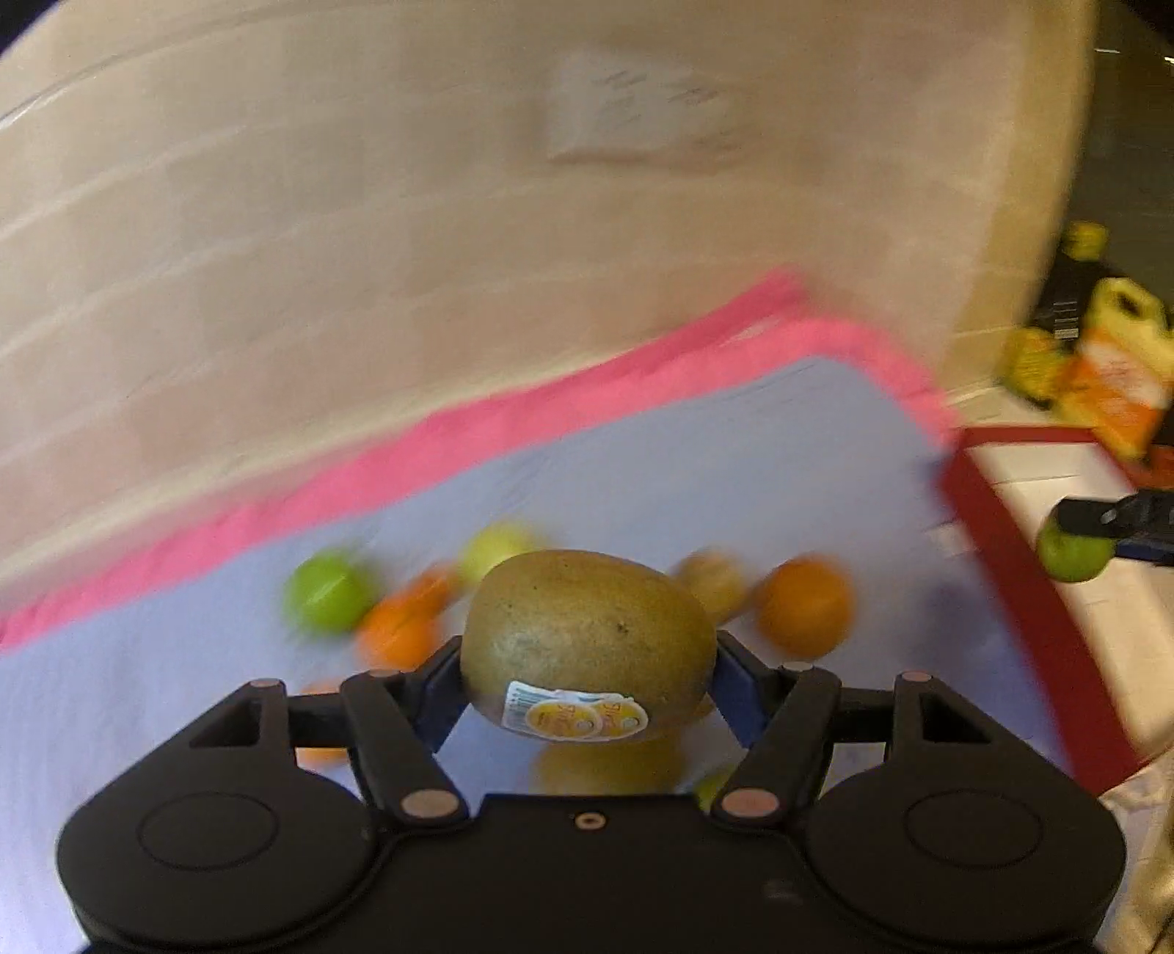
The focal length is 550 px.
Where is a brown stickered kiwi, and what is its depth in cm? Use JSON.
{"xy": [577, 621], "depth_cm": 11.9}
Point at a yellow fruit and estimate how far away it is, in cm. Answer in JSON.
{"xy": [650, 766], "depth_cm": 20.6}
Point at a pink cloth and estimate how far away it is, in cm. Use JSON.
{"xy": [764, 329], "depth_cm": 53.0}
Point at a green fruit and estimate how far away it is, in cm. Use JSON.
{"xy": [332, 591], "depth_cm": 26.4}
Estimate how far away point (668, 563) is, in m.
0.343
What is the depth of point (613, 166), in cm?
36.7
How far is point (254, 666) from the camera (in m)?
0.260
